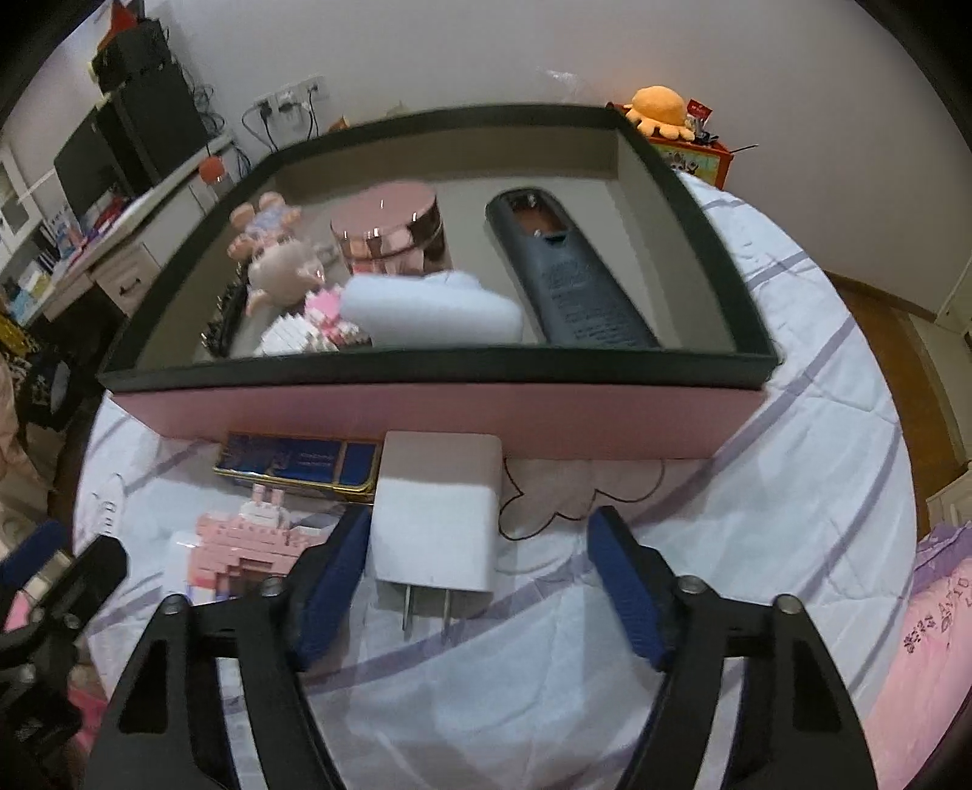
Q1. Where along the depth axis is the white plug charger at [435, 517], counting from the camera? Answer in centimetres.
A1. 10.9

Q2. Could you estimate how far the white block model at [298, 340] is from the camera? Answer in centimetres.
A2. 13.5

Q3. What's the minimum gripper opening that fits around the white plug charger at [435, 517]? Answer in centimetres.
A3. 3.9

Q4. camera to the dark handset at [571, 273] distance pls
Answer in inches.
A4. 6.1

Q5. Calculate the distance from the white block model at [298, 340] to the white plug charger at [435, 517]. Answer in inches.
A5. 3.5

